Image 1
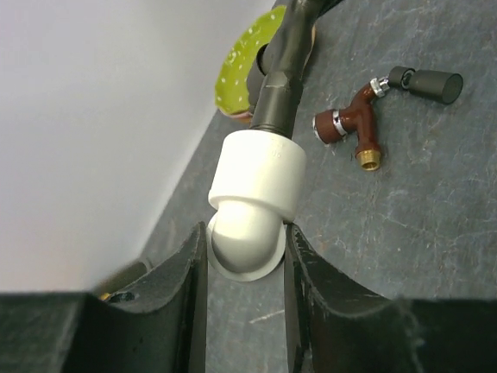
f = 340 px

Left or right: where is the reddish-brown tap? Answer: Right.
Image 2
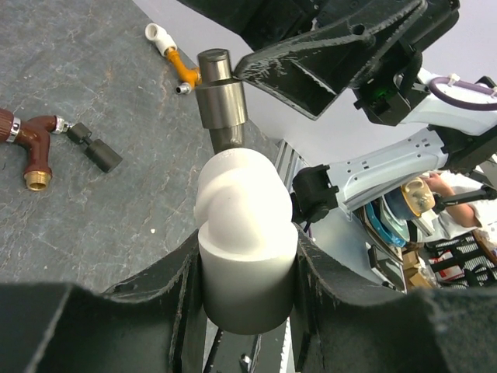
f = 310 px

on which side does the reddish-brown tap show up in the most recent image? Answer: Left.
